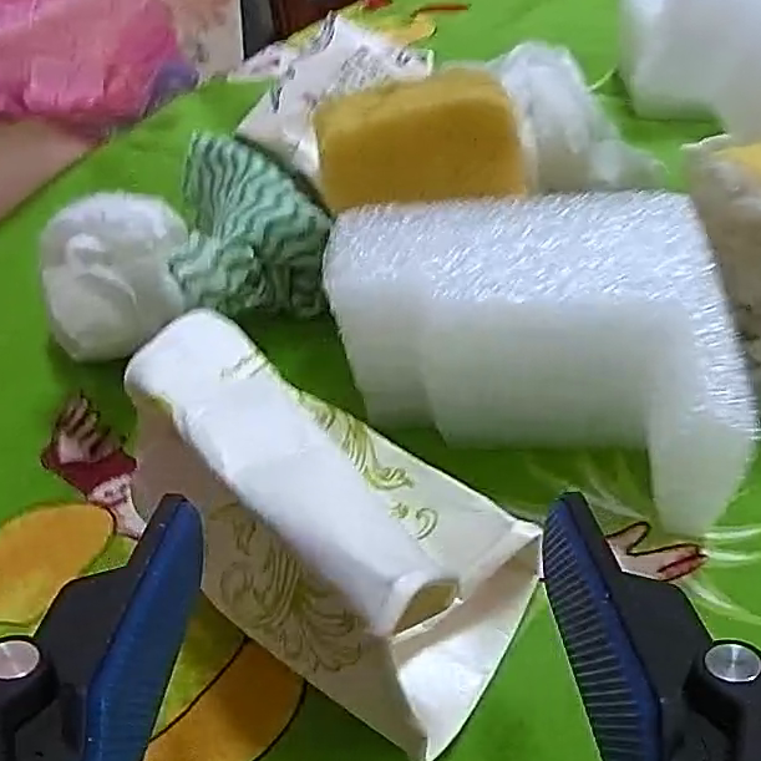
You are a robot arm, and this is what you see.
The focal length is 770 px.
1. Suppose a toy car drives from the green-striped rag straight to the photo's right side. Does it have to cross the middle of the photo?
Yes.
2. To keep a napkin apart from the green-striped rag, which side of the photo, left or right, should it be placed on?
Right.
3. If the green-striped rag and the flattened paper cup were lined up directly in front of the lens without changing how far each is from it, which would stay fully visible, the flattened paper cup or the green-striped rag?
The flattened paper cup.
4. If someone wrongly assumed the green-striped rag and the flattened paper cup were equally far from the camera, would they underestimate or overestimate how big the green-striped rag is compared with the flattened paper cup?
Underestimate.
